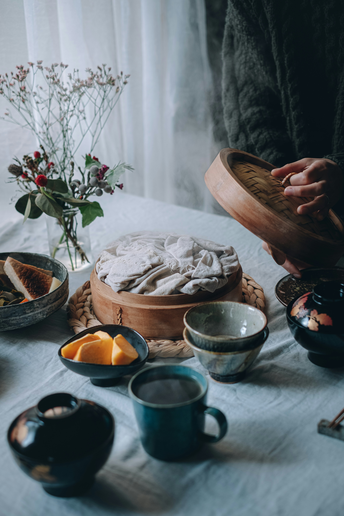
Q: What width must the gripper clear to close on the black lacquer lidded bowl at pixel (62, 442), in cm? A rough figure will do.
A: About 10 centimetres.
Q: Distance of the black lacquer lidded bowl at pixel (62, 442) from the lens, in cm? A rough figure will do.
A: About 53 centimetres.
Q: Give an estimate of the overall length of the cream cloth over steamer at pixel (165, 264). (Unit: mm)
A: About 214 millimetres.
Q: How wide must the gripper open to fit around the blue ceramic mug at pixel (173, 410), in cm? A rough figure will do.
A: About 8 centimetres.
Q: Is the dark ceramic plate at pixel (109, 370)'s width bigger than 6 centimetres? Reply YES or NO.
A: YES.
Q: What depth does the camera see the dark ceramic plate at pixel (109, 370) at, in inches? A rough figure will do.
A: About 26 inches.
